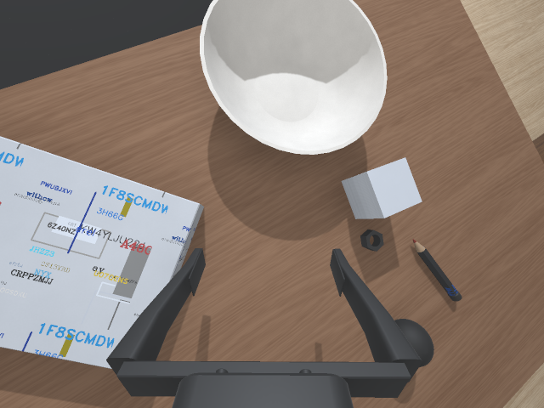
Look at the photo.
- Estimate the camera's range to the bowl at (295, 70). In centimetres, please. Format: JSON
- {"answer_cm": 22.7}
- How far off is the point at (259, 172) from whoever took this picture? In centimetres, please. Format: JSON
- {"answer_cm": 21.4}
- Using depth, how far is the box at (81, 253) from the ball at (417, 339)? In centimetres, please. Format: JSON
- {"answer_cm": 28.1}
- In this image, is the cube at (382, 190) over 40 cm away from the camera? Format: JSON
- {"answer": false}
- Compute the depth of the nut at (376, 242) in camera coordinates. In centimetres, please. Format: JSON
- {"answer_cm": 22.9}
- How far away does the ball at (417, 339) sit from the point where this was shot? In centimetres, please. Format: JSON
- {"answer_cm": 19.4}
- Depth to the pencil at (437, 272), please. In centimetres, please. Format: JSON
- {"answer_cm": 23.6}
